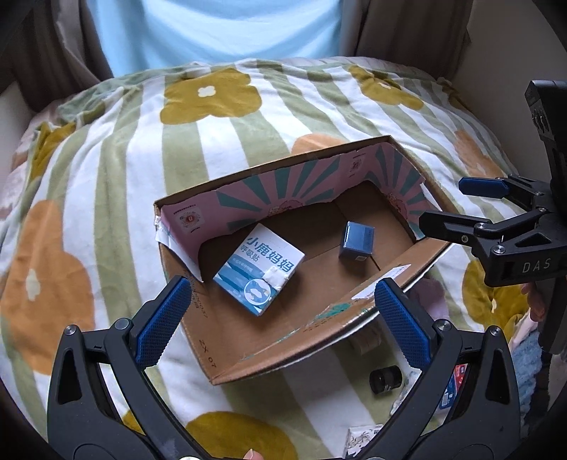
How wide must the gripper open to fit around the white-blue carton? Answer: roughly 8.4cm
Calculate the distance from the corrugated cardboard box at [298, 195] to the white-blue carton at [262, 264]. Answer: roughly 10.2cm
